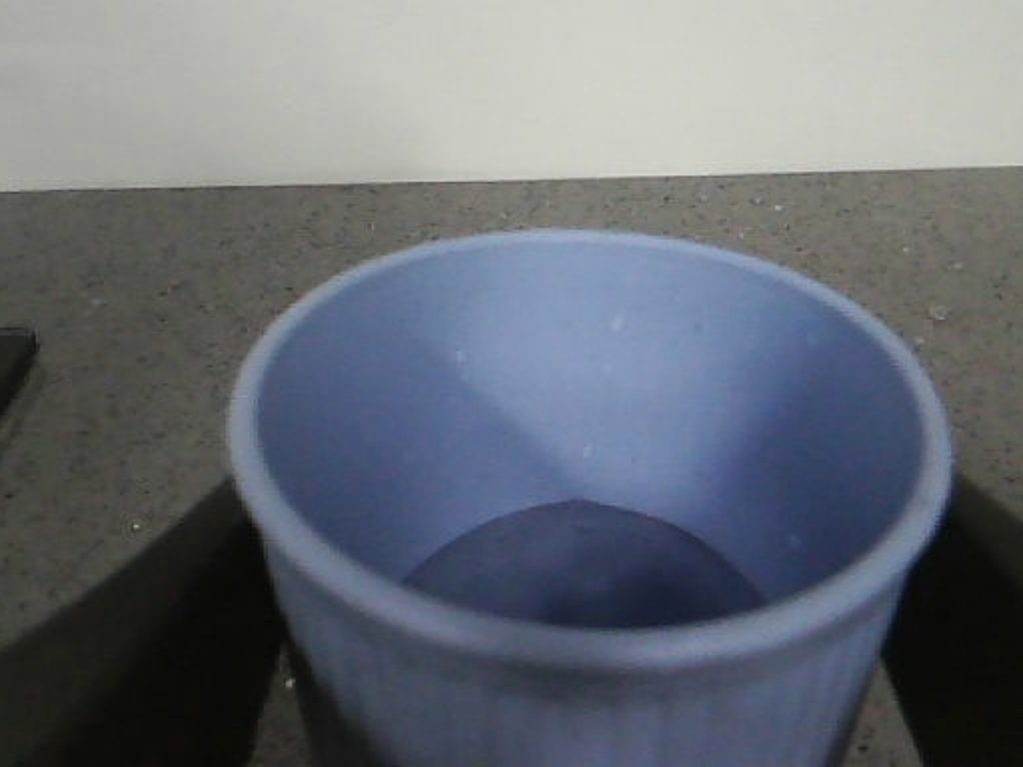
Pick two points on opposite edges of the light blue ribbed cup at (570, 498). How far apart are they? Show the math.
True span ~ 5.9 cm
Edges: (242, 498), (948, 498)
Span in pixels = 948 - 242 = 706 px
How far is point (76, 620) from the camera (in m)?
0.080
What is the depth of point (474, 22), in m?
0.364
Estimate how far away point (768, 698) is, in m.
0.069
